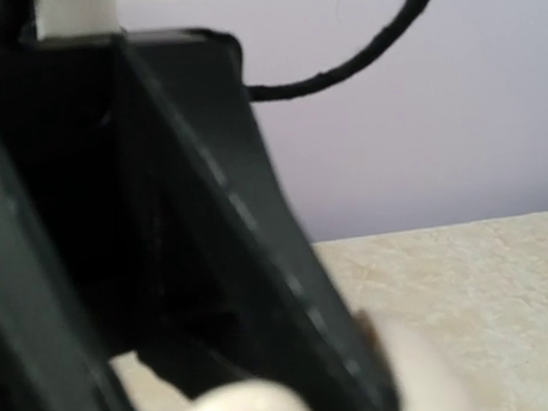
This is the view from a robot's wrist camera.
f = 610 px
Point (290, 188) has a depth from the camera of 31.6 inches.
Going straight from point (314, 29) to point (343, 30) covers 1.4 inches.
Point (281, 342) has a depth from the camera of 2.8 inches.
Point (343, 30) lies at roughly 29.0 inches from the camera.
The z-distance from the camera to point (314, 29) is 28.7 inches.
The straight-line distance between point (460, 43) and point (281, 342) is 30.5 inches.
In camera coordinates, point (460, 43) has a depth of 30.4 inches.
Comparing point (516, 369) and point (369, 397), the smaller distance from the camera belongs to point (369, 397).
